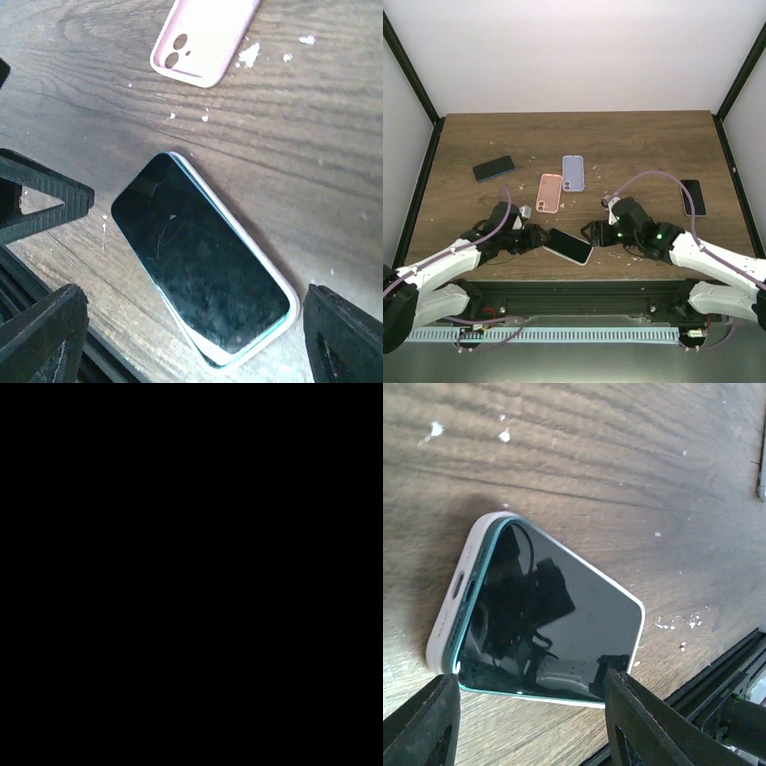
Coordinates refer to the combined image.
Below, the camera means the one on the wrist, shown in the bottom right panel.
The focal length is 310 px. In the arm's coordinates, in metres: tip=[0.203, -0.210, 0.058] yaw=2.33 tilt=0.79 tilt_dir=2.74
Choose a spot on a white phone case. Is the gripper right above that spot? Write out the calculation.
White phone case: at (454, 600)
Going straight down, the gripper lands at: (474, 659)
Error right in the picture ~ -0.003 m
Error up in the picture ~ 0.022 m
Picture right, in the arm's axes = (cos(yaw), sin(yaw)) = (cos(2.33), sin(2.33)) = (-0.688, 0.725)
Picture up, in the arm's axes = (-sin(yaw), cos(yaw)) = (-0.725, -0.688)
Move = error right * picture right + error up * picture up = -0.003 * (-0.688, 0.725) + 0.022 * (-0.725, -0.688) = (-0.014, -0.017) m
Goal = tip + move = (0.203, -0.210) + (-0.014, -0.017) = (0.189, -0.227) m
Length of the move = sqrt((-0.014)**2 + (-0.017)**2) = 0.022 m
Lined up (within 0.02 m)? 0.022 >= 0.02, so no
